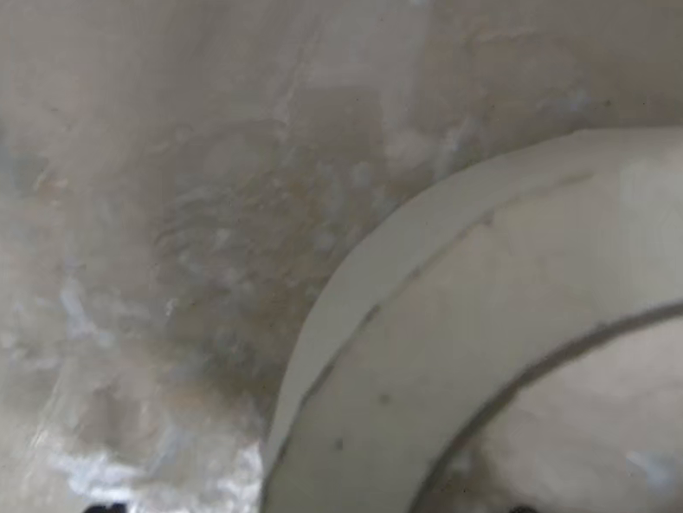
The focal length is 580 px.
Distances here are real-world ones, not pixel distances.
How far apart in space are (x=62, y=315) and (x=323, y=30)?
6.7 centimetres

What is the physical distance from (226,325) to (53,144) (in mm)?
44

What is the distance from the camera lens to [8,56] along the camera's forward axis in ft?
0.330

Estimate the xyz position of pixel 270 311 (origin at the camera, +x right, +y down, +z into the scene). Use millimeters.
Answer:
(-13, 9, 105)

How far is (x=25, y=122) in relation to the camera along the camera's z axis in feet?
0.335

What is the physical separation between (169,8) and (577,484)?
4.15 inches

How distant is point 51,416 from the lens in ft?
0.358

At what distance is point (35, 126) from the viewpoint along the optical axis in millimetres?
102

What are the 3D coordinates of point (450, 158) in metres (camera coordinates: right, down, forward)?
(0.018, -0.016, 0.100)

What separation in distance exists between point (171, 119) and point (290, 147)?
22 millimetres

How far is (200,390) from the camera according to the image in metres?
0.107

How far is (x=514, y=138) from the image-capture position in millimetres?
99

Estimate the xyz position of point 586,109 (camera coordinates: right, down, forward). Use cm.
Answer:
(4.1, -2.4, 9.9)

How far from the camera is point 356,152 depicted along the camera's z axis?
0.100 meters

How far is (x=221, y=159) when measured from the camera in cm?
10.1

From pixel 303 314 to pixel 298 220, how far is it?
16 millimetres

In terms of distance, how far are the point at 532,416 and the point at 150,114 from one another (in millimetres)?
83

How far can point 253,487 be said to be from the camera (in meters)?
0.109
